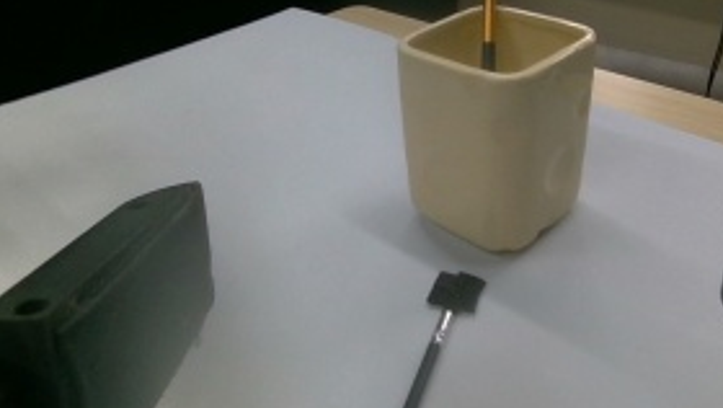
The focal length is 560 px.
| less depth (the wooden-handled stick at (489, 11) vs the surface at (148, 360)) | the surface at (148, 360) |
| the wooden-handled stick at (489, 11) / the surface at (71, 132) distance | 37 cm |
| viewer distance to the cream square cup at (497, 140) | 26 cm |
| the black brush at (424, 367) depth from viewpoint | 25 cm |
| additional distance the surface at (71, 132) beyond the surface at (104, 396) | 42 cm |
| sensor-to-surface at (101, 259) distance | 7 cm |
